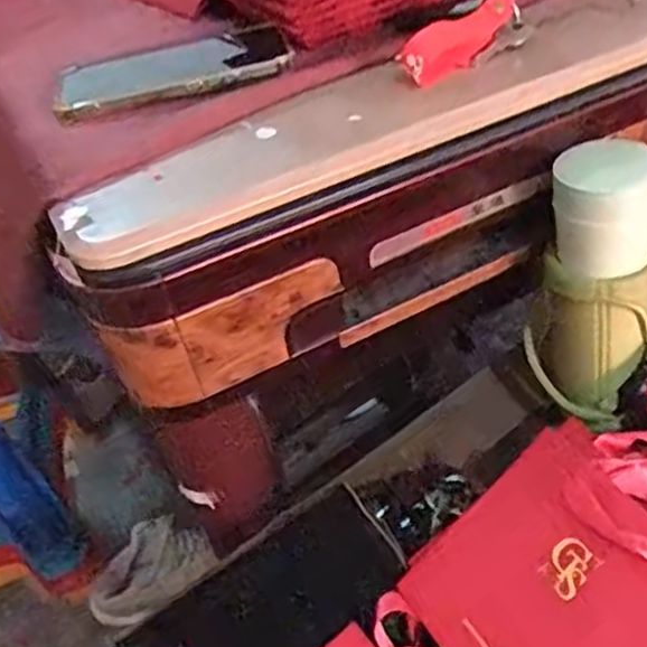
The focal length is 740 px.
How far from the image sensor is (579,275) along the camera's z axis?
489 millimetres

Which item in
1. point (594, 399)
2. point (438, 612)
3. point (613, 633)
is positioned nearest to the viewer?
point (613, 633)

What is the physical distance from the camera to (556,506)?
1.386 feet

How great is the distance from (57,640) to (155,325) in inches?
33.54

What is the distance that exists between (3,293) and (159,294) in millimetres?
448

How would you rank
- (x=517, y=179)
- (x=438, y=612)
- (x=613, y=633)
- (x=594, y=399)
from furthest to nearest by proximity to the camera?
(x=594, y=399), (x=517, y=179), (x=438, y=612), (x=613, y=633)

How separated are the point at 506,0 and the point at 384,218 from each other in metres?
0.180

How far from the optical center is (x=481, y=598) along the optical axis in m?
0.426

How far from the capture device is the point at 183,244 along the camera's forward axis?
1.343 feet

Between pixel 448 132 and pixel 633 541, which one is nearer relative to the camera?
pixel 633 541

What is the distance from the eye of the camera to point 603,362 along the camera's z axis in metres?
0.525

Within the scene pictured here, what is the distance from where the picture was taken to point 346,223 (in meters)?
0.448

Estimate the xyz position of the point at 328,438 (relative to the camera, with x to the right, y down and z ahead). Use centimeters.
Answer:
(0.8, 16.4, 106.9)

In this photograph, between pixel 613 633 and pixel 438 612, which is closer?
pixel 613 633

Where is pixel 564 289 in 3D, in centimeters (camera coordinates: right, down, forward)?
(16.7, -2.4, 50.3)

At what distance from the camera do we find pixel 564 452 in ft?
1.448

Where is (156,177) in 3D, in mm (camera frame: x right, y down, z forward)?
(-95, -84, 440)

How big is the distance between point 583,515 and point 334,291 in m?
0.200

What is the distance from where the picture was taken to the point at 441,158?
1.489 feet

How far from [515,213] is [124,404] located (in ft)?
3.203

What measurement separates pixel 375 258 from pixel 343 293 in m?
0.031

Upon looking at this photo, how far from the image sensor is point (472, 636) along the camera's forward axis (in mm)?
420

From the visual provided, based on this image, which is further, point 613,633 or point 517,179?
point 517,179
